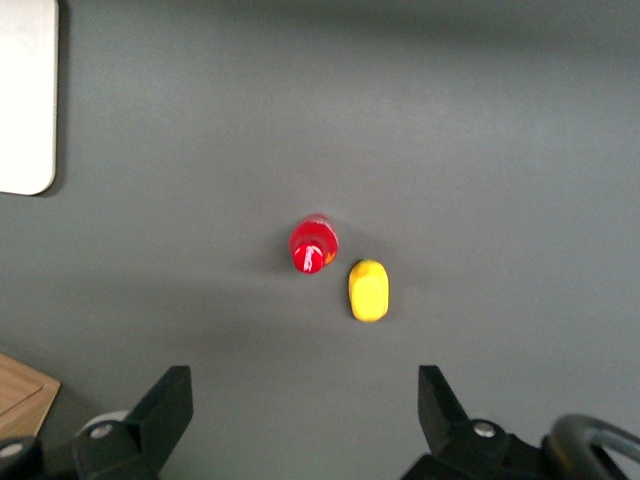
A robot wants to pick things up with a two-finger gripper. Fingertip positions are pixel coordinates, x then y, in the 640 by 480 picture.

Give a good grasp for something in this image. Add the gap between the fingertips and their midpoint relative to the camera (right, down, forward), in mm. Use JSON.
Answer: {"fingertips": [[302, 220], [320, 280]], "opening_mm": 59, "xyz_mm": [-12, 10, 358]}

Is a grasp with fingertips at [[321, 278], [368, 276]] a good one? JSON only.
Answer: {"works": false, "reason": "finger_hits_object"}

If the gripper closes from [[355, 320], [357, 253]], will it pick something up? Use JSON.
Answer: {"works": false, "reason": "blocked"}

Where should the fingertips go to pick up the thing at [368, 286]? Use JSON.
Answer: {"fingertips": [[341, 288], [393, 287]]}

